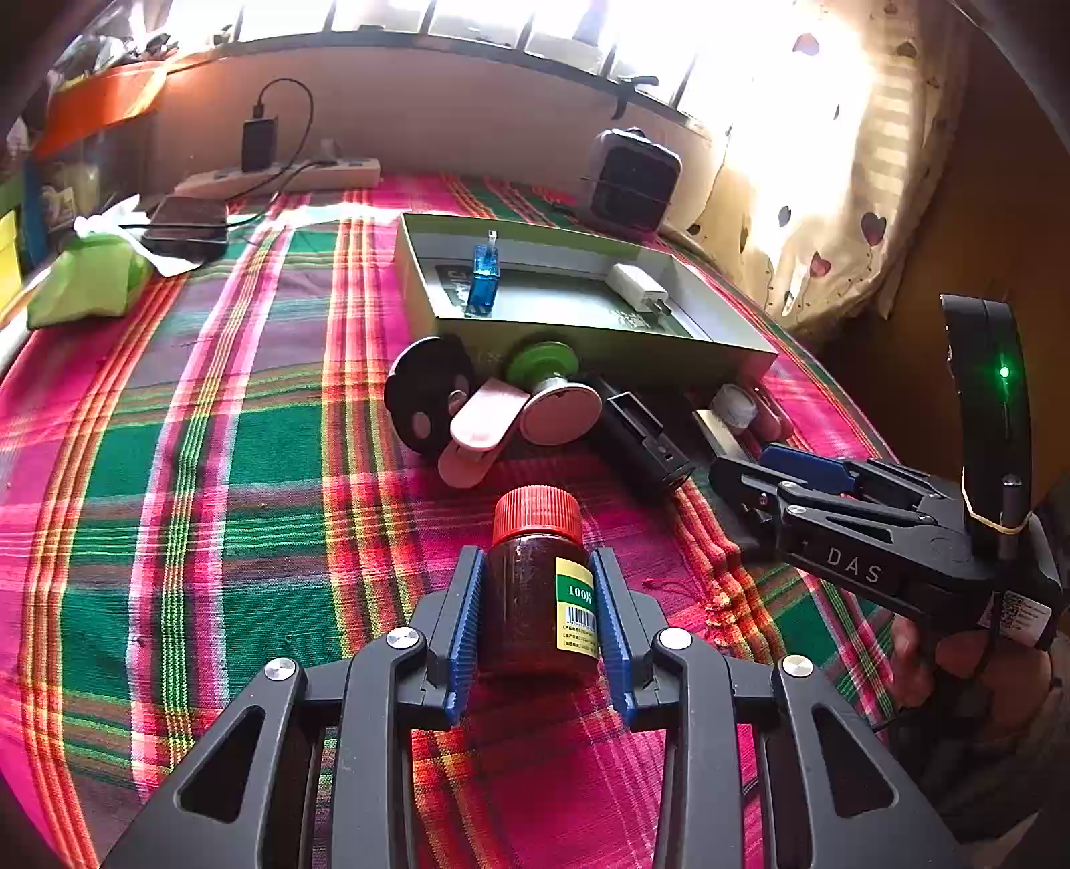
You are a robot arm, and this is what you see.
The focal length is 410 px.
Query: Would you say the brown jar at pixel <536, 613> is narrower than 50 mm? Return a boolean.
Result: true
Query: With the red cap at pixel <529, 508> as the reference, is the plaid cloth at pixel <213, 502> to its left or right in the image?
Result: left
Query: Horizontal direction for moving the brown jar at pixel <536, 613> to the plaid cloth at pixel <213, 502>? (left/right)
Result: left
